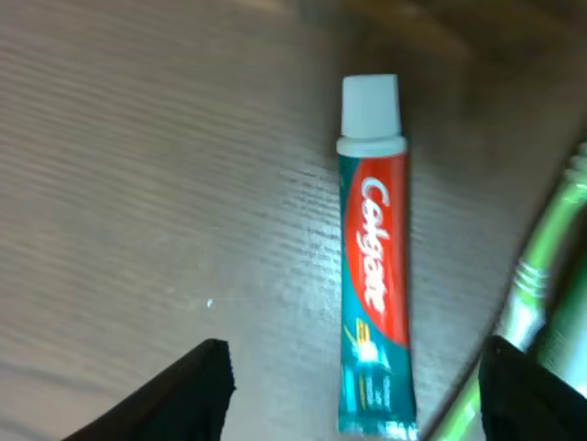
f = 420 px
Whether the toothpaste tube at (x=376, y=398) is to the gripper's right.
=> yes
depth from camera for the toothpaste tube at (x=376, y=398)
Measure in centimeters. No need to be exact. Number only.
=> 16
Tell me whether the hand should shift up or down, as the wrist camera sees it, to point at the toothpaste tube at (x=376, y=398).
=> down
